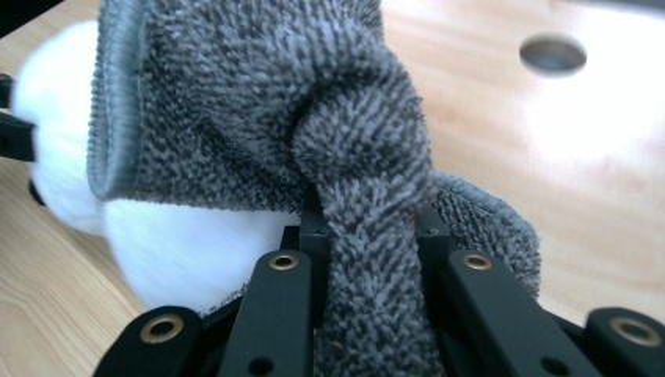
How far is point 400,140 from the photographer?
0.077m

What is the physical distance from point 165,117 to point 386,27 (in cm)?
29.4

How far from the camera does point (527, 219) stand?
20.7 cm

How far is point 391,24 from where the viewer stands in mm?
327

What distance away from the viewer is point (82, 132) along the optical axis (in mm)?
172

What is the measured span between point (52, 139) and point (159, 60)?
14.4 centimetres

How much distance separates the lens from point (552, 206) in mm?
209

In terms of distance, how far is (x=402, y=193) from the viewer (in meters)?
0.077

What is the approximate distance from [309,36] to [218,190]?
0.046 meters

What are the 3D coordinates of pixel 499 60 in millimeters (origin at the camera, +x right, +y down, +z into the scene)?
(140, -107, 283)

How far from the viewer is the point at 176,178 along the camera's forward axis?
3.38 inches

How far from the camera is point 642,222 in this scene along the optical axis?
19.8 centimetres

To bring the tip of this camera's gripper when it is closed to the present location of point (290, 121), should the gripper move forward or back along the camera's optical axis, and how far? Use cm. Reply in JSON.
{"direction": "back", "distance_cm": 3.0}

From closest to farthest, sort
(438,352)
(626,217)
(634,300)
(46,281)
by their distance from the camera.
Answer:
(438,352), (634,300), (626,217), (46,281)

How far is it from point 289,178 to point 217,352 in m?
0.048

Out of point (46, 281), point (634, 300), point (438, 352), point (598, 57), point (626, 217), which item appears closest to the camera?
point (438, 352)

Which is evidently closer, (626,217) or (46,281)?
(626,217)

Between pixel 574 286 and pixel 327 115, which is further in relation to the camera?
pixel 574 286

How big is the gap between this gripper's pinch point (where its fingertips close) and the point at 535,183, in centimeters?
16.3

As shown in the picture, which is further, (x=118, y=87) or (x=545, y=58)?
(x=545, y=58)

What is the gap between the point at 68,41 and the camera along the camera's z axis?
0.634 feet

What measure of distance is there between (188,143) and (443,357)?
0.251 feet

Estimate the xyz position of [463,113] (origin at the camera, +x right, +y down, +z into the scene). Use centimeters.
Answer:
(10.0, -5.6, 25.7)

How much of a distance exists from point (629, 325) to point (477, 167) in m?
0.184

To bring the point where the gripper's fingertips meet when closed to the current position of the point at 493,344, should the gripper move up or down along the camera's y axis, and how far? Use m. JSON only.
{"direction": "down", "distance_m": 0.017}

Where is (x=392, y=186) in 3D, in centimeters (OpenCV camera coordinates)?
(1.4, 0.0, 7.7)

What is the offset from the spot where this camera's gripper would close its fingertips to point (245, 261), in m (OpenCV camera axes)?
(-0.038, 0.018, 0.003)
